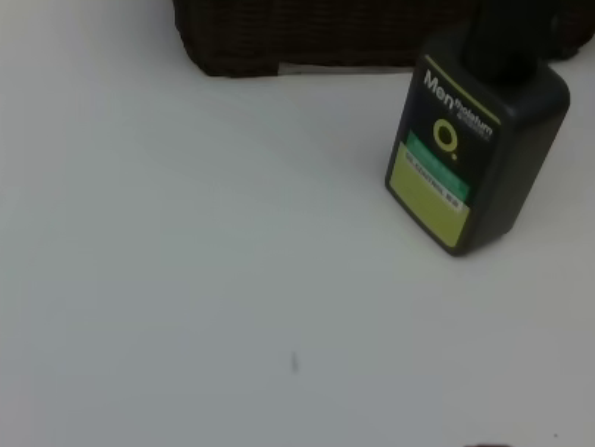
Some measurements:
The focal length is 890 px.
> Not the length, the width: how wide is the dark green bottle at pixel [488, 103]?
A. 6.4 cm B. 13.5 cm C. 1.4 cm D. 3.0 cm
A
